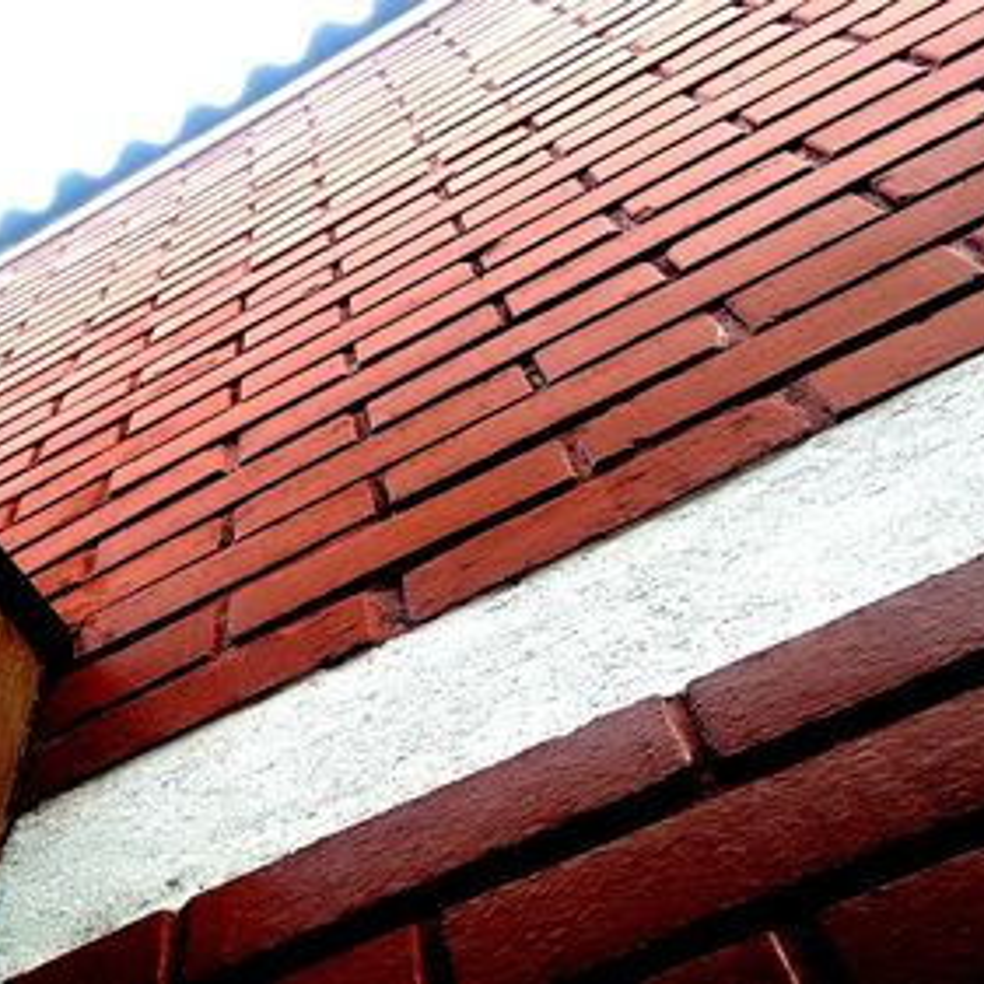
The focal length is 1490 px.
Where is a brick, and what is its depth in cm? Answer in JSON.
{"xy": [435, 835], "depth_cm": 55.7}
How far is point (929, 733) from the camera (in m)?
0.49
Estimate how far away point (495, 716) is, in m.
0.59
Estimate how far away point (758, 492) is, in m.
0.61
